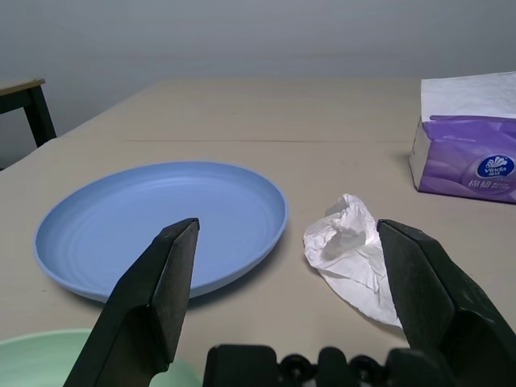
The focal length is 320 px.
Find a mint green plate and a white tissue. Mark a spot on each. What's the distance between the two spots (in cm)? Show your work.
Mint green plate: at (40, 359), depth ≈ 16.5 cm
White tissue: at (488, 94), depth ≈ 31.6 cm
Gap across the image ≈ 39.3 cm
Depth gap = 31.6 - 16.5 = 15.1 cm
Straight-line distance = √(gap across the image² + depth gap²) = √(39.3² + 15.1²) = 42.1 cm
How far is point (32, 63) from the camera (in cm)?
140.7
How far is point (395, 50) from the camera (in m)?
1.185
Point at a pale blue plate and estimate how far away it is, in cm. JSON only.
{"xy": [93, 234], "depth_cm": 26.0}
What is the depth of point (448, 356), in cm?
7.6
